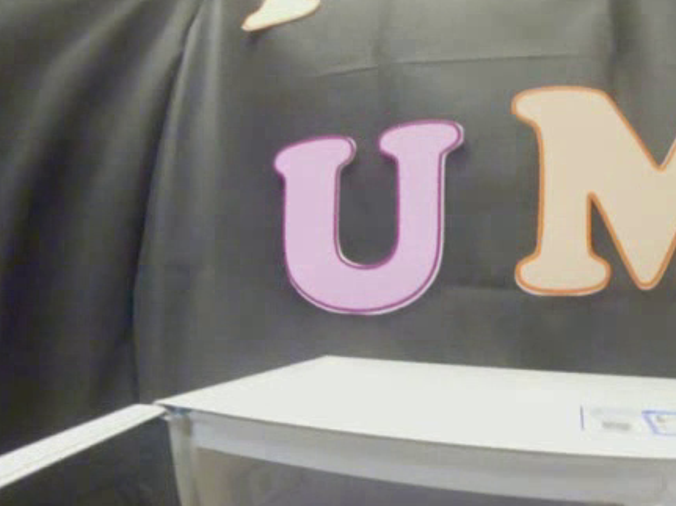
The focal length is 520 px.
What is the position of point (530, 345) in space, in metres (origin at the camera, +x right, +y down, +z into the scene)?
(0.247, 0.131, 0.596)

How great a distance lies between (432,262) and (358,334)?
6.07 inches

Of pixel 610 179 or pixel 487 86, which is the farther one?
pixel 487 86

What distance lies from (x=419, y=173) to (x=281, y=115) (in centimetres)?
25.6

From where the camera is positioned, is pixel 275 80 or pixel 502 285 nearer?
pixel 502 285

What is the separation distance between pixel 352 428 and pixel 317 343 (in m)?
0.454

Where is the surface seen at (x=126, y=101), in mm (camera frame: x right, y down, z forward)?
(-385, -320, 795)

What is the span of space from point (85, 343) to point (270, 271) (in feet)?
1.118

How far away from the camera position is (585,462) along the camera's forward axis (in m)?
0.201

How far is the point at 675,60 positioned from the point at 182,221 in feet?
2.576

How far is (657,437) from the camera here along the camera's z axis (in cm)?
21.6

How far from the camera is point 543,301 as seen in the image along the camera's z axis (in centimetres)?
59.4

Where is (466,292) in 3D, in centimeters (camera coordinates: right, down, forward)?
(16.8, 5.7, 63.8)

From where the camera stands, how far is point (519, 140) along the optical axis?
627 mm

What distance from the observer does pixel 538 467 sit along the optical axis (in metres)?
0.211

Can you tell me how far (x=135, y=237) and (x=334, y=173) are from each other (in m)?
0.366

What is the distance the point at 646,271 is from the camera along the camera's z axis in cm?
53.9

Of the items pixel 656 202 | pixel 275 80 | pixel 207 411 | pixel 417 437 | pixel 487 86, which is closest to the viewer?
pixel 417 437

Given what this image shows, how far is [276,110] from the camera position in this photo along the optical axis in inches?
30.47

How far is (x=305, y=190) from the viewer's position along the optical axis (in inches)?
29.08

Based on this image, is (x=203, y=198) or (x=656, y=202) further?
(x=203, y=198)

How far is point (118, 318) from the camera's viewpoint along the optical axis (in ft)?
2.557

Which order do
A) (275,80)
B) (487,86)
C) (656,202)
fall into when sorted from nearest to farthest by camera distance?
(656,202) < (487,86) < (275,80)
